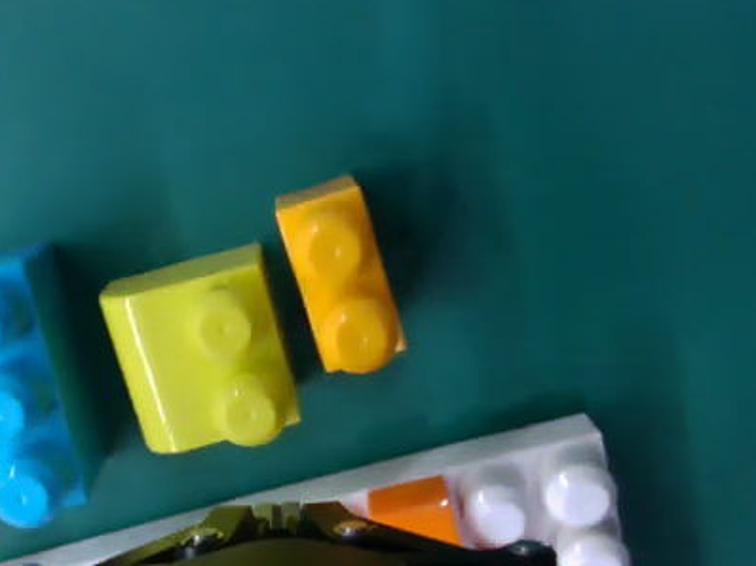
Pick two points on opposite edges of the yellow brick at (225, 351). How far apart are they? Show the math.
True size ~ 6.3 cm
Edge pixels: (124, 377), (282, 338)
Apparent size = sqrt((282 - 124)**2 + (377 - 338)**2) = 163 px
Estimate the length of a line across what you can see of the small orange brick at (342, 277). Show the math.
True size ~ 3.0 cm
Edge pixels: (301, 290), (383, 266)
Apparent size = sqrt((383 - 301)**2 + (290 - 266)**2) = 85 px
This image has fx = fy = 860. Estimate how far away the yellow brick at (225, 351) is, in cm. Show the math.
Depth = focal length * true size / apparent size = 860 * 6.3 / 163 = 33.2 cm
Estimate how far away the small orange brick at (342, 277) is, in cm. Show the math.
Depth = focal length * true size / apparent size = 860 * 3.0 / 85 = 30.4 cm
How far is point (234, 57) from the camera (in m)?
0.329
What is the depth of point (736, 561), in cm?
37.6
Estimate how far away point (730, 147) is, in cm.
33.7
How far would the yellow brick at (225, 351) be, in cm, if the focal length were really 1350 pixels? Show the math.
Depth = focal length * true size / apparent size = 1350 * 6.3 / 163 = 52.2 cm
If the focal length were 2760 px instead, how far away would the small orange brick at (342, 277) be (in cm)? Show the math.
Depth = focal length * true size / apparent size = 2760 * 3.0 / 85 = 97.4 cm
